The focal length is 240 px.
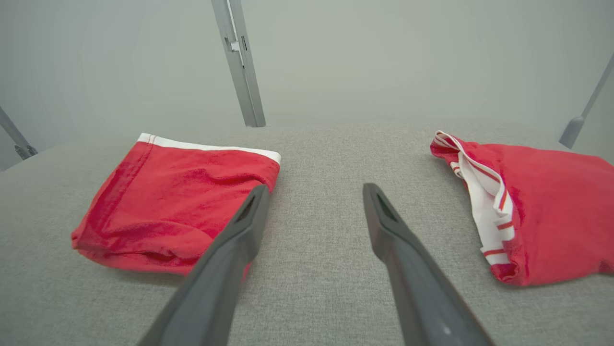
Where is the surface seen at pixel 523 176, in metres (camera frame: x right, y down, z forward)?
(0.214, 0.004, 0.227)

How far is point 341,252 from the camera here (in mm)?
210

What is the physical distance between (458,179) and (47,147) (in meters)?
1.48

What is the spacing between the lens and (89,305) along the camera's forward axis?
0.641 ft

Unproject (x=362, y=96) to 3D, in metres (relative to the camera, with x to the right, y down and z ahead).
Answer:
(0.167, -0.226, 0.703)

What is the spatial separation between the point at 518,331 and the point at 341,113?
65.8 cm

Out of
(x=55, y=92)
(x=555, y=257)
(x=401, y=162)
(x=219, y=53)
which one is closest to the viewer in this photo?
(x=555, y=257)

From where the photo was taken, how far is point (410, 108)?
70.6cm

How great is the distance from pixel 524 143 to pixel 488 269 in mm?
264

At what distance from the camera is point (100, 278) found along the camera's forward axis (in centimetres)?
21.4

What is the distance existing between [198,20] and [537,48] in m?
0.90

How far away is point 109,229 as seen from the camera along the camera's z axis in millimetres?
194

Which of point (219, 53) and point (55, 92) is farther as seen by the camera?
point (55, 92)

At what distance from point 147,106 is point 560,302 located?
1027 millimetres

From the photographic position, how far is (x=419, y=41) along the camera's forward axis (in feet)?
1.99

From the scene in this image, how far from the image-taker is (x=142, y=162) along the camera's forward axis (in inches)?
10.00

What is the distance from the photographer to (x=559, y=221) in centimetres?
19.1

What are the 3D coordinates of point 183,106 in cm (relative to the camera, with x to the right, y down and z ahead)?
(-41.3, -22.2, 79.1)

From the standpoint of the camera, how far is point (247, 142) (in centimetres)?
40.2

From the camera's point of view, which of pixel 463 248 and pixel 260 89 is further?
pixel 260 89

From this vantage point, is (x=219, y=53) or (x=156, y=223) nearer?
(x=156, y=223)

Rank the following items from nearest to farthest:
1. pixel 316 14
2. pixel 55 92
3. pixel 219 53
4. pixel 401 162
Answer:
pixel 401 162, pixel 316 14, pixel 219 53, pixel 55 92

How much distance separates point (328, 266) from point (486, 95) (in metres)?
0.74
